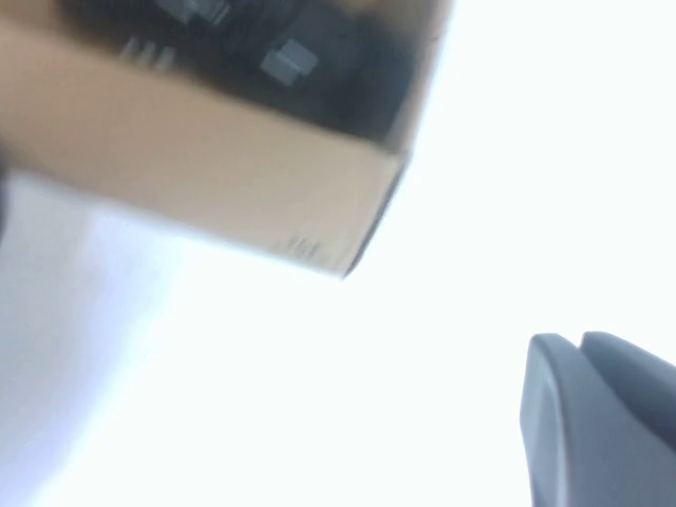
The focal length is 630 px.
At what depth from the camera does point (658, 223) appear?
0.498 metres

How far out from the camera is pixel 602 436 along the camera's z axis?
80 mm

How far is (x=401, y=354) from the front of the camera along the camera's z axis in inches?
15.73

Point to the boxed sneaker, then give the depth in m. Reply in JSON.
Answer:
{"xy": [263, 53], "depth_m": 0.428}

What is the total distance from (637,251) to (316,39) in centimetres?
28.2

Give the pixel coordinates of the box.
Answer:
(211, 180)

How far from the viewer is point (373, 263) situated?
431mm

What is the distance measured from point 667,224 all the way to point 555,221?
95mm

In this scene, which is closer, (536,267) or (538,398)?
(538,398)

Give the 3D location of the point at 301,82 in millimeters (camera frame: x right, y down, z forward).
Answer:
(-18, -120, 429)

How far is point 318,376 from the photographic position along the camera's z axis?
0.382 metres

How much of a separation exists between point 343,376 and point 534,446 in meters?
0.278

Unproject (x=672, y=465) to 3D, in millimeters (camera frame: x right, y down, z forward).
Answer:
(39, 23, 73)

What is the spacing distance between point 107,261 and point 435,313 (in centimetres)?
21.2

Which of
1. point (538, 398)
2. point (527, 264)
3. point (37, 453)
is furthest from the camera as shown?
point (527, 264)

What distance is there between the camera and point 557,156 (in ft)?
1.687

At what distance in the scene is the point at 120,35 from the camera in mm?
440

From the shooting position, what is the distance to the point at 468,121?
51.5 centimetres

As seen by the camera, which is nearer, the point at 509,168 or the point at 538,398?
the point at 538,398
